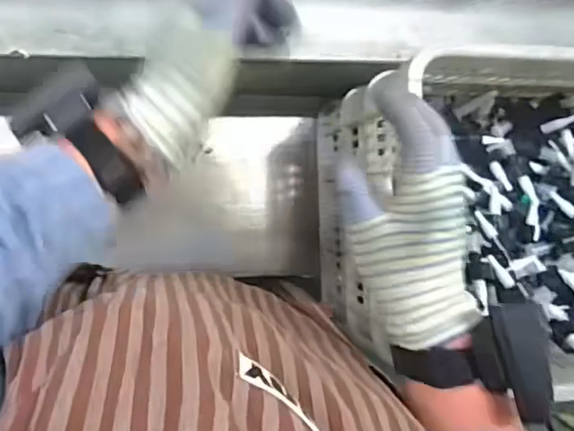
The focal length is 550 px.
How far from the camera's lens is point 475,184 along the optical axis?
0.781m

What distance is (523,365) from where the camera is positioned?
1.306 feet

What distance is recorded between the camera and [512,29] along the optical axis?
0.769 meters

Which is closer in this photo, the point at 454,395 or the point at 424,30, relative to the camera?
the point at 454,395

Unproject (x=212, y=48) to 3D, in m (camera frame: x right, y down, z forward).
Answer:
(-0.052, -0.115, 0.362)

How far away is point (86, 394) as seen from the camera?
9.52 inches

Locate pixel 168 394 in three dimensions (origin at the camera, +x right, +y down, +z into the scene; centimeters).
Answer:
(-5.4, 7.7, 24.3)

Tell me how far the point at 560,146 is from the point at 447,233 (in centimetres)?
47.2

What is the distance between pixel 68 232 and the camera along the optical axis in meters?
0.361

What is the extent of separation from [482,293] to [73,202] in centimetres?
49.1

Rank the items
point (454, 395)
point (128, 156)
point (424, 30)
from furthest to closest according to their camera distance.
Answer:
point (424, 30) → point (454, 395) → point (128, 156)

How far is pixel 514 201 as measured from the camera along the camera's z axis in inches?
30.76

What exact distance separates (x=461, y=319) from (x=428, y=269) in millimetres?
43

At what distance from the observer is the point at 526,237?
76.9 centimetres

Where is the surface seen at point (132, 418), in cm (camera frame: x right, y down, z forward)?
(-6.6, 8.4, 23.2)

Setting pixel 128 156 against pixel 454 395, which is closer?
pixel 128 156

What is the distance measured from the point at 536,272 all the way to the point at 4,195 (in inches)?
24.86

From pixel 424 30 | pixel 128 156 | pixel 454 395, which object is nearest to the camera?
pixel 128 156

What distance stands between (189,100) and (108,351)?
0.578ft

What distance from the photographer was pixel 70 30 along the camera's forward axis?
0.574 meters

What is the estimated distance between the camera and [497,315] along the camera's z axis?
40.6 cm

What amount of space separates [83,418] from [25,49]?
47.4 centimetres
